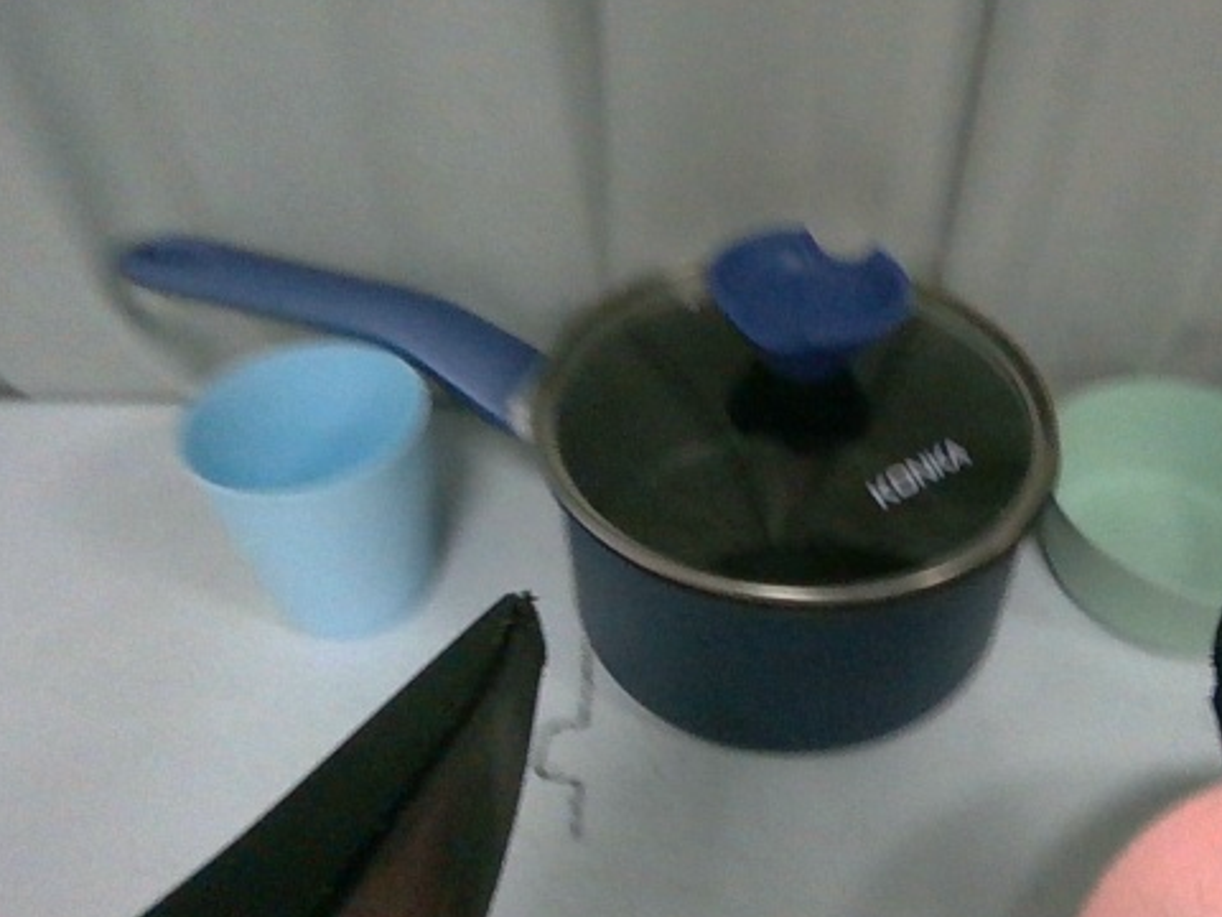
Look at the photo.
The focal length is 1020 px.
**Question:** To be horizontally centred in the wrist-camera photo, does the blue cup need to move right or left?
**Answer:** Right.

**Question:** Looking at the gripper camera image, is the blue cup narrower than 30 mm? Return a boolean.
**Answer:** False

